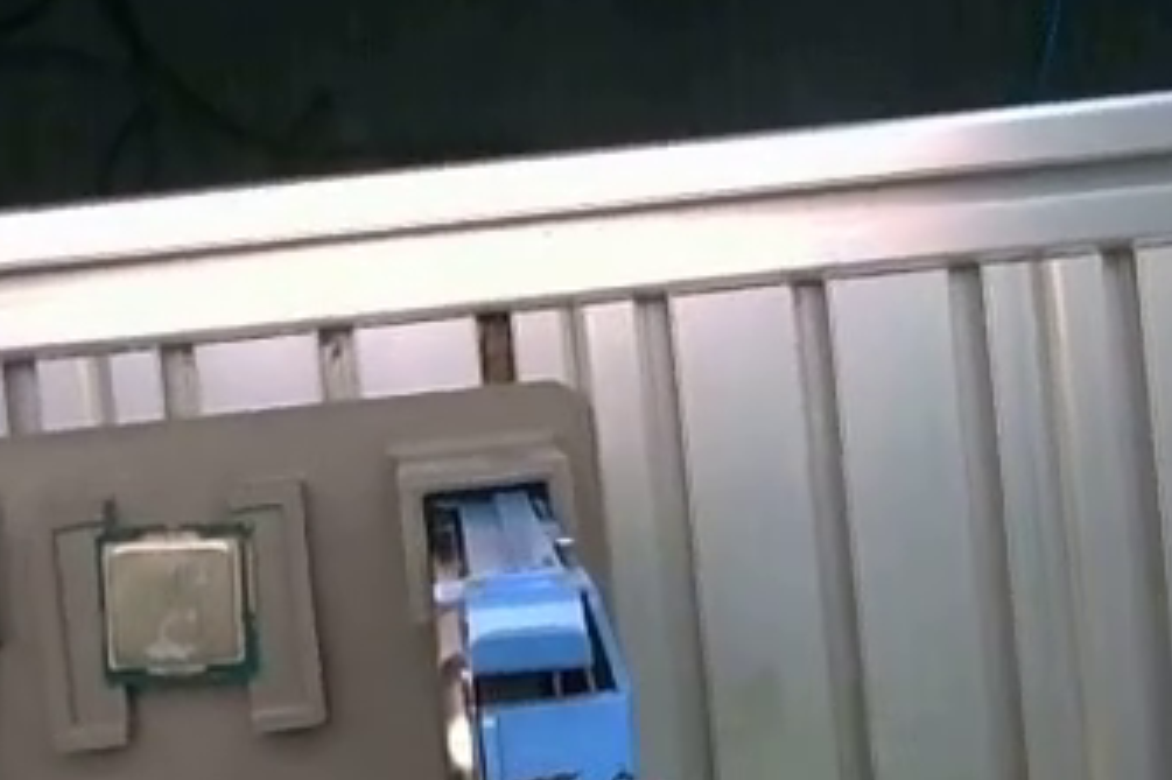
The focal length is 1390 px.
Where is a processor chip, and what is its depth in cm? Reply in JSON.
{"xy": [176, 585], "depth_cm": 32.6}
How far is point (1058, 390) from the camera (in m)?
0.349
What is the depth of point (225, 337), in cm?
34.6
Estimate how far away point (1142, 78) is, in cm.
118.4
